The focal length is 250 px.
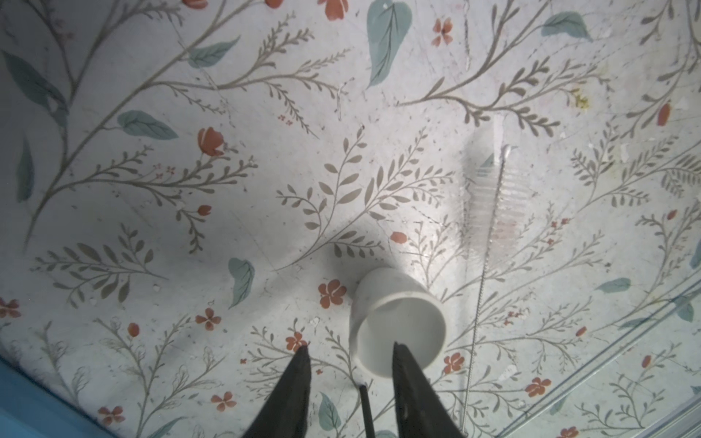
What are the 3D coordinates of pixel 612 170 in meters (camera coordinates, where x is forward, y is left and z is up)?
(0.139, -0.148, 0.026)

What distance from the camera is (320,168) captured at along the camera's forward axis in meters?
0.121

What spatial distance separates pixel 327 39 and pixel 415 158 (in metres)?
0.064

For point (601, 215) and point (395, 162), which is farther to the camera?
point (601, 215)

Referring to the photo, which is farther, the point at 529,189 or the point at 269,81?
the point at 529,189

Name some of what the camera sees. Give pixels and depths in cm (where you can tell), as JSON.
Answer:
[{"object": "tiny white dish", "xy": [397, 326]}, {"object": "thin black bar", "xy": [366, 408], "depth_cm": 14.8}, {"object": "thin bristled rod", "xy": [489, 201], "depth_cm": 13.6}]

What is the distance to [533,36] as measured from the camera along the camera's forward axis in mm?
116

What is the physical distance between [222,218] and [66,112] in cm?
7.2

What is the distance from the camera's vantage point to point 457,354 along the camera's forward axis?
162 mm

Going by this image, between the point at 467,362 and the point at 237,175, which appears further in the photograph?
the point at 467,362

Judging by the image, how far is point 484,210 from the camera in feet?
0.449

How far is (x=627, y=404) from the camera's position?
196 millimetres

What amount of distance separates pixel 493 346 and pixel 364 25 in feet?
0.625

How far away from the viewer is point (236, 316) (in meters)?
0.136

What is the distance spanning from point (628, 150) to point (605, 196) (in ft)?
0.082

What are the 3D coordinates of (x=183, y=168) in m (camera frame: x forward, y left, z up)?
(0.113, 0.077, 0.022)

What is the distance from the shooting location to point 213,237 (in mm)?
123

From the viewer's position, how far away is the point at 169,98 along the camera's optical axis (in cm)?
10.6
